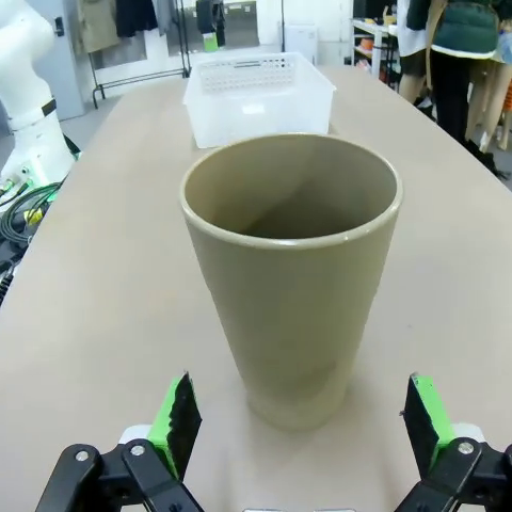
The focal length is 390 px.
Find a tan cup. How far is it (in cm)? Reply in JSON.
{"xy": [290, 213], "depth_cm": 20.6}
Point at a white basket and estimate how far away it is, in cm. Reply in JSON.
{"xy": [288, 104], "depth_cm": 51.0}
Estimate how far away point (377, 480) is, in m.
0.21
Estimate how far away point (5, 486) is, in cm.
18.2
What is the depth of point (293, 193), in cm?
19.8
